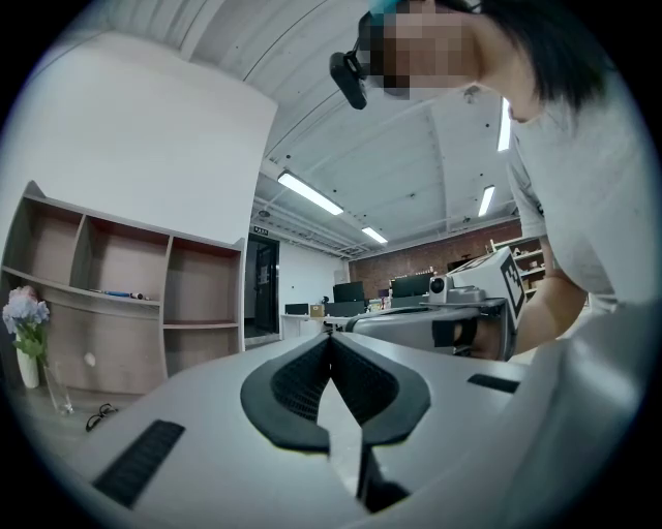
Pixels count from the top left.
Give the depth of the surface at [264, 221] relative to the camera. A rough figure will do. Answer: 112 in
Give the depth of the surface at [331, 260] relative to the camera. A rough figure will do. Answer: 173 in
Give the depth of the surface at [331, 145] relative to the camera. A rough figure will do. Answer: 58 in
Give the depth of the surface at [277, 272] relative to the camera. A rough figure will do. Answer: 127 in
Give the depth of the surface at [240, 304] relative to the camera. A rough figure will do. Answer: 19 in
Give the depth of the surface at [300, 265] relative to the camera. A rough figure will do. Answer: 144 in
